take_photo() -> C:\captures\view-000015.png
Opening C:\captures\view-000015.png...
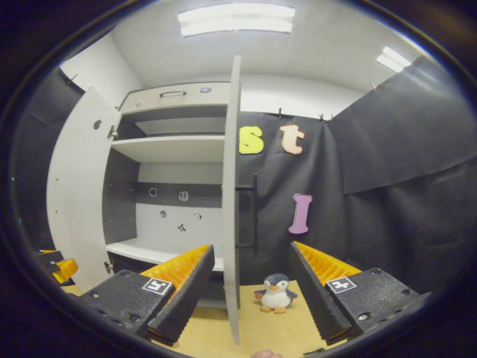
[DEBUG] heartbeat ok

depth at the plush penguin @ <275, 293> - 0.493m
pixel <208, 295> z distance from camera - 0.489m
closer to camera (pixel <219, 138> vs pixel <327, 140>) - pixel <219, 138>
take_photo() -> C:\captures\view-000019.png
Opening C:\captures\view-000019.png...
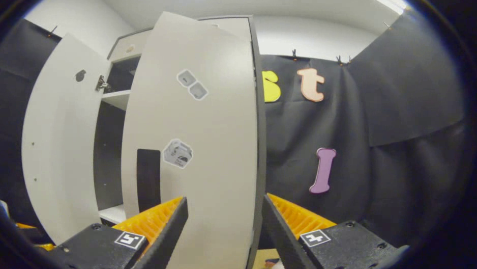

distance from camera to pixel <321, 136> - 0.825m
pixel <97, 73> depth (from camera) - 0.336m
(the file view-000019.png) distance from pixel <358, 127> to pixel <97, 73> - 1.276m
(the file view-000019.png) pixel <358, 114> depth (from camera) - 0.798m
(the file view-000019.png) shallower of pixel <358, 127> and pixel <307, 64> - pixel <358, 127>
